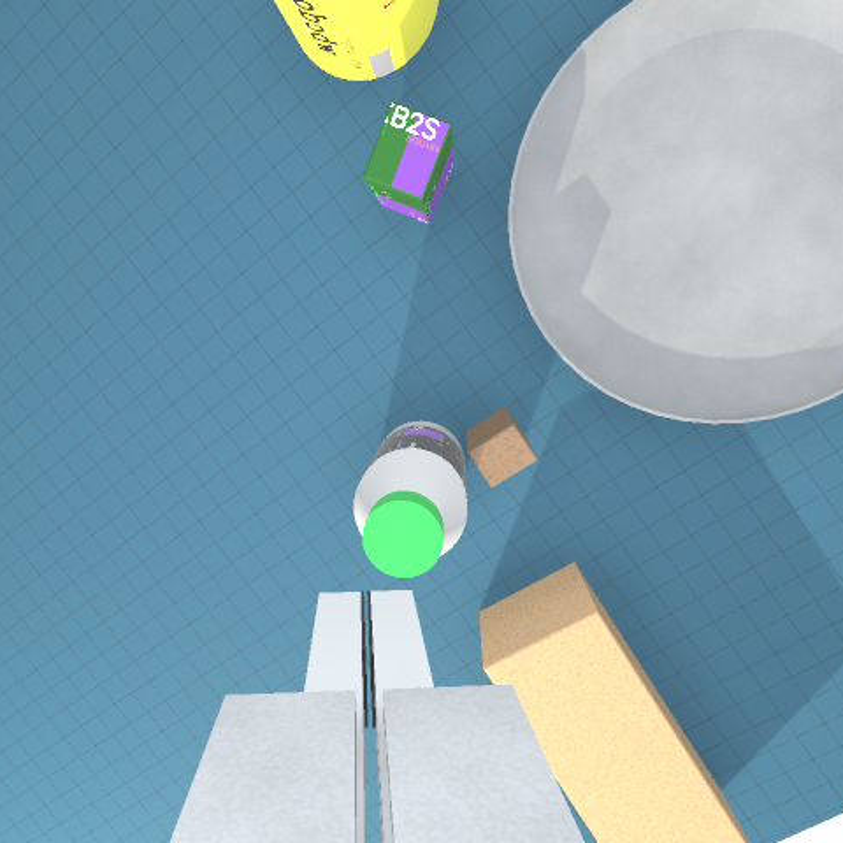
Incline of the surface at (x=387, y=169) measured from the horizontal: 0 degrees
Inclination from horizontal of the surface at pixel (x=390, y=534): 0 degrees
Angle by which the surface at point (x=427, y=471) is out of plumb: 26 degrees
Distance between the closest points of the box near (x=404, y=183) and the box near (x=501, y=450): 0.10 m
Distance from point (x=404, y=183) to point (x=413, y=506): 0.13 m
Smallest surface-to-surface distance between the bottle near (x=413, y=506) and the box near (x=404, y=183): 0.10 m
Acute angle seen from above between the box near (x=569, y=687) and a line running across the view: 57 degrees
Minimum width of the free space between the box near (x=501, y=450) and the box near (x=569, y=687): 0.07 m
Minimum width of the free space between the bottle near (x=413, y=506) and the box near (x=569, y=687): 0.07 m
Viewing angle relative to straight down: 10 degrees
